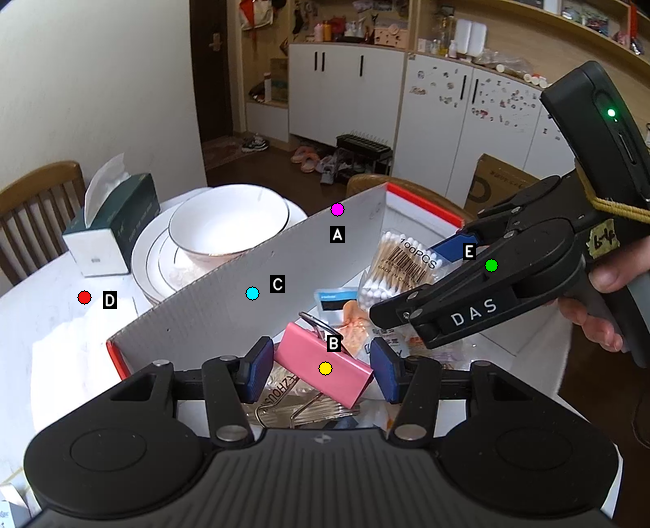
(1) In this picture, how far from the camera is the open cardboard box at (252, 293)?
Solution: 8.8 in or so.
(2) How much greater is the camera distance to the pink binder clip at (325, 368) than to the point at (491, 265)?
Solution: By about 0.9 in.
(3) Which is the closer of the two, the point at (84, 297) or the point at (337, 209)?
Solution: The point at (337, 209).
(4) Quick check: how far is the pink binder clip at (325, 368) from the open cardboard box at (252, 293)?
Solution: ~4.0 in
